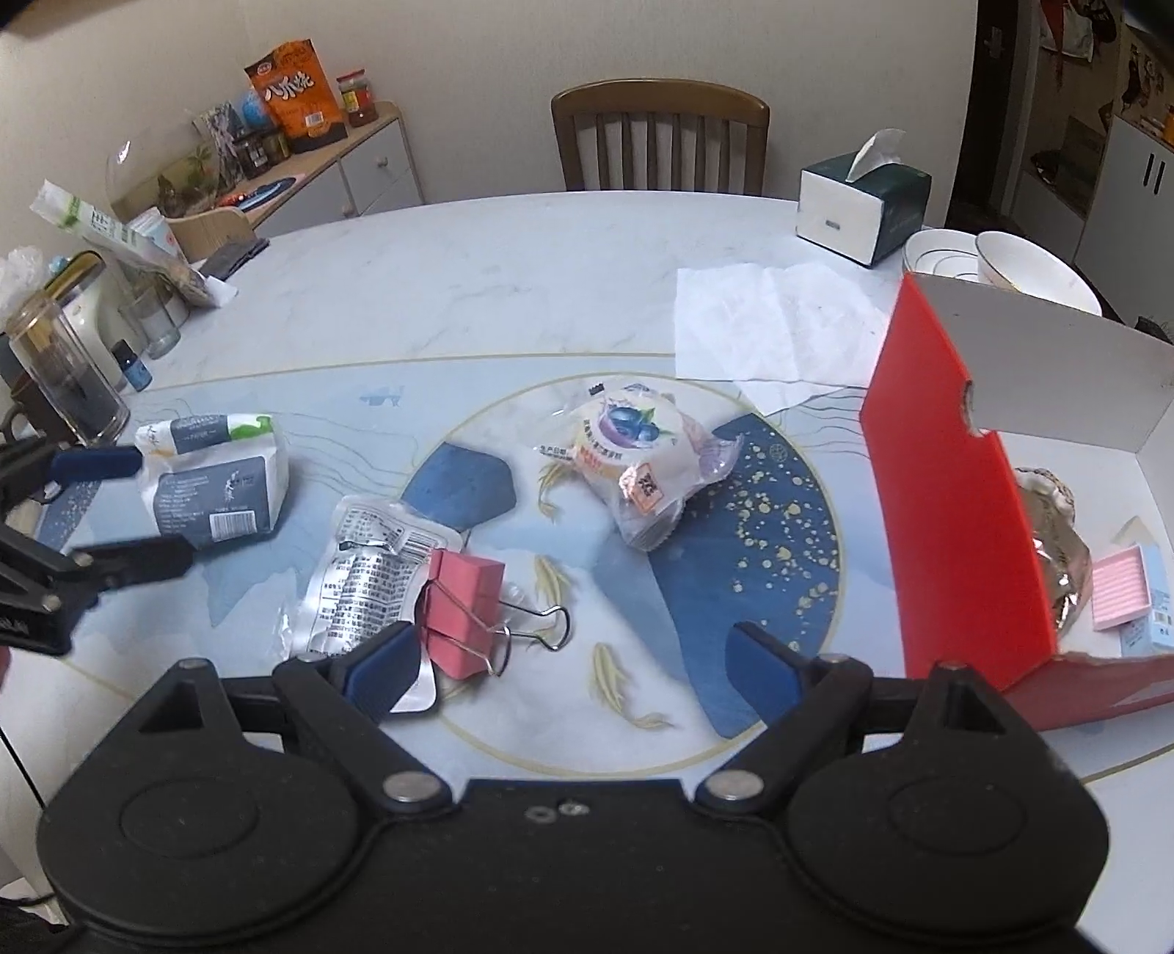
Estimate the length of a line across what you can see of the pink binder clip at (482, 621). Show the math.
Physical size ≈ 7.0 cm
Edge pixels: (417, 605), (565, 643)
Size in the image = √((565 − 417)² + (643 − 605)²) = 153 px
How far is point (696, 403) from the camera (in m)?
0.33
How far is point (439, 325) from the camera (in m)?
0.42
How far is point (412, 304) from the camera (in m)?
0.44
